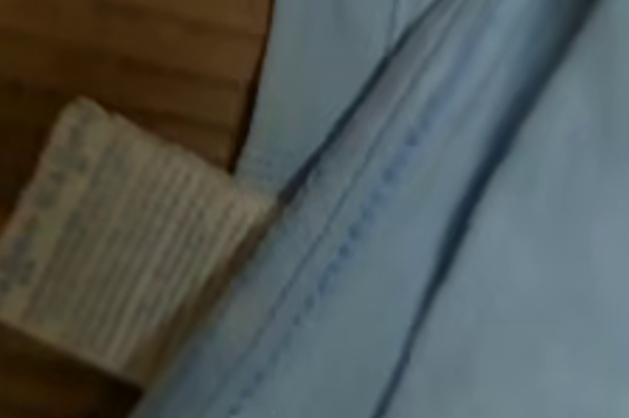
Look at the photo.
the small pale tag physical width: 2.4 centimetres.
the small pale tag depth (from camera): 10.7 centimetres.
